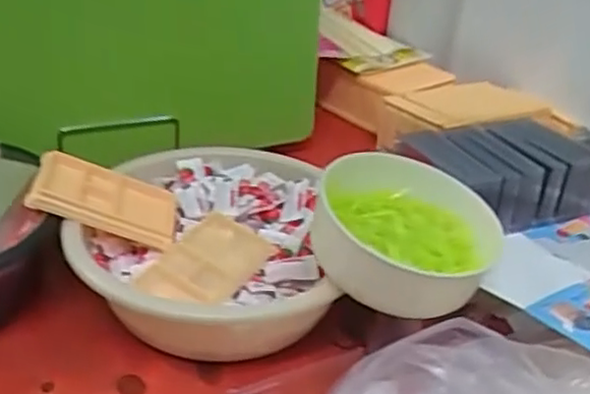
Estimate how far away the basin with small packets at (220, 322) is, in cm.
67.3
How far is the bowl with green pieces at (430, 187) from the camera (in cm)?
58.3
